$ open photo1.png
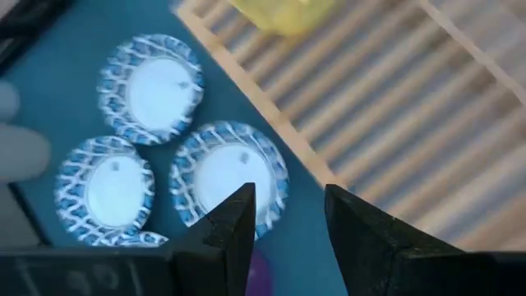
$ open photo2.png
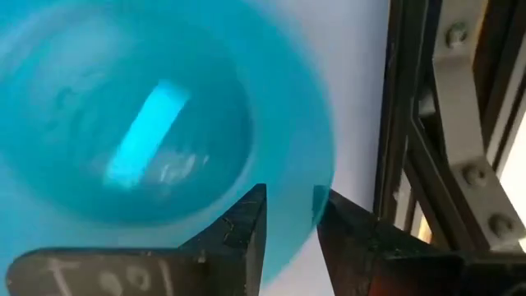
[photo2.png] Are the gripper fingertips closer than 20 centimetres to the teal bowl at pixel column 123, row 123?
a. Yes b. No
a
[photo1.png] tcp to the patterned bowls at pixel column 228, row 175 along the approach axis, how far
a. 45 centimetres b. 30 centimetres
b
